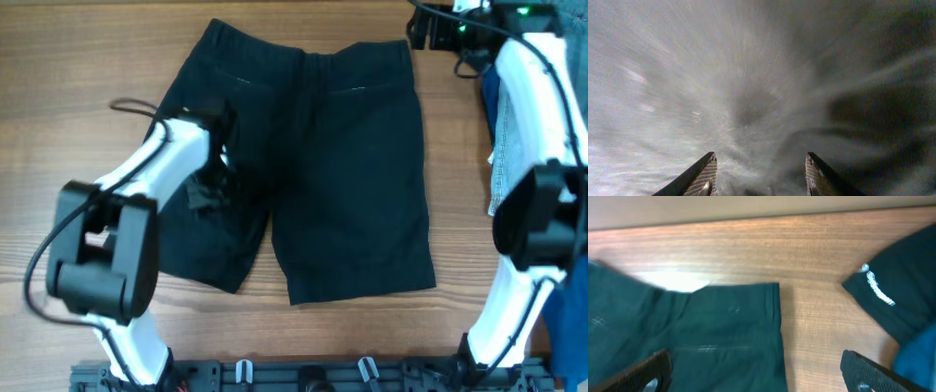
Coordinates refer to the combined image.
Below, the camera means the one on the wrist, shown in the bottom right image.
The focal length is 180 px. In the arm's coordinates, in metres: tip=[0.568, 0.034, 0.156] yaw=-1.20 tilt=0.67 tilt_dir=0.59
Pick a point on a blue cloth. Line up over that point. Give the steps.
Blue cloth: at (919, 354)
Where the gripper would land: (780, 343)
Error right in the image ≈ 0.159 m
Error up in the image ≈ -0.010 m
Image right, in the arm's axes = (cos(yaw), sin(yaw)) = (cos(-1.20), sin(-1.20)) = (0.362, -0.932)
Image up, in the arm's axes = (-sin(yaw), cos(yaw)) = (0.932, 0.362)
Move = error right × image right + error up × image up = 0.159 × (0.362, -0.932) + (-0.010) × (0.932, 0.362) = (0.048, -0.152) m
Target = tip + move = (0.568, 0.034) + (0.048, -0.152) = (0.616, -0.118) m
Distance to move = √(0.048² + (-0.152)²) = 0.159 m
Lined up before the move (within 0.02 m)? 0.159 ≥ 0.02, so no
